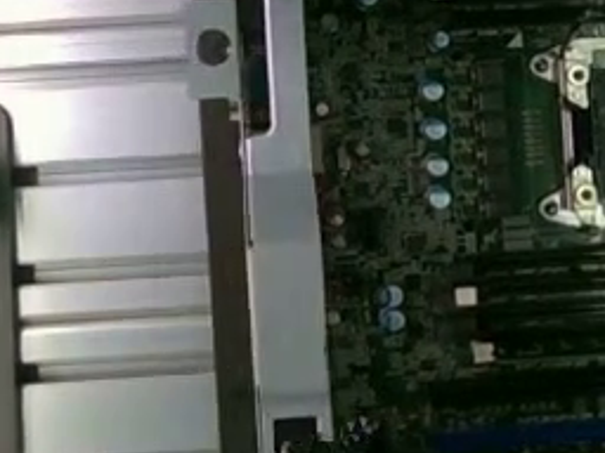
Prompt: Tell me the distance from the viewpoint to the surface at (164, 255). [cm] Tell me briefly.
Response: From the viewpoint of this photo, the surface at (164, 255) is 38.2 cm away.

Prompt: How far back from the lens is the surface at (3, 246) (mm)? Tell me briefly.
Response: The distance from the camera to the surface at (3, 246) is 372 mm.

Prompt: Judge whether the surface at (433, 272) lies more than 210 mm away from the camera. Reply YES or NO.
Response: YES

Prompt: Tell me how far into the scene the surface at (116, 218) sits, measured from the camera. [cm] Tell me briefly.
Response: In camera coordinates, the surface at (116, 218) has a depth of 38.0 cm.

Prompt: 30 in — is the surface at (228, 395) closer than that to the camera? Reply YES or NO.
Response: YES

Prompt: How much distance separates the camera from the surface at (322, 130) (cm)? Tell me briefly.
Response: Looking through the camera, the surface at (322, 130) is about 36.2 cm away.

